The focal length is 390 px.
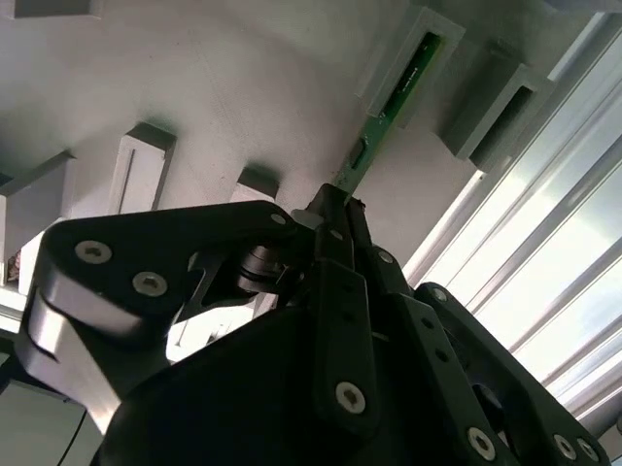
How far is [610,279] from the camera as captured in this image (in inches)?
7.79

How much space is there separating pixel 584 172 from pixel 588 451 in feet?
0.422

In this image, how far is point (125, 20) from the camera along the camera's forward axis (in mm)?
137

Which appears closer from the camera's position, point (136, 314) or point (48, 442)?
point (136, 314)

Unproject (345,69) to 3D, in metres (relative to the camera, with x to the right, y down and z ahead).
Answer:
(0.013, -0.060, 0.143)

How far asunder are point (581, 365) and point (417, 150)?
0.184m

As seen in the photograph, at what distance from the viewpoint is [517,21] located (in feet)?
0.437

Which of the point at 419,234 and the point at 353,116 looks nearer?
the point at 353,116

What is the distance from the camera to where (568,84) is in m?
0.150

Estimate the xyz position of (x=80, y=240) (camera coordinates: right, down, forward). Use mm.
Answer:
(-44, 2, 74)

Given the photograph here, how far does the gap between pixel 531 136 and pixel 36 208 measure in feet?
0.685

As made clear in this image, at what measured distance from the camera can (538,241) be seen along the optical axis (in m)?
0.188

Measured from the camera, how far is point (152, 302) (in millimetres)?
70

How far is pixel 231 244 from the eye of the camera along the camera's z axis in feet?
0.324

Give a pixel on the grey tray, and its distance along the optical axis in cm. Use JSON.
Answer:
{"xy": [149, 167], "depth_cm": 15.7}

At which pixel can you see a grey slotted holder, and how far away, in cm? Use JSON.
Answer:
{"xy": [457, 33], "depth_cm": 11.4}

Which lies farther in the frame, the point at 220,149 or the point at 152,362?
the point at 220,149

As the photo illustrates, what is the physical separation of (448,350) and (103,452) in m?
0.070

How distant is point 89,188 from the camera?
174mm
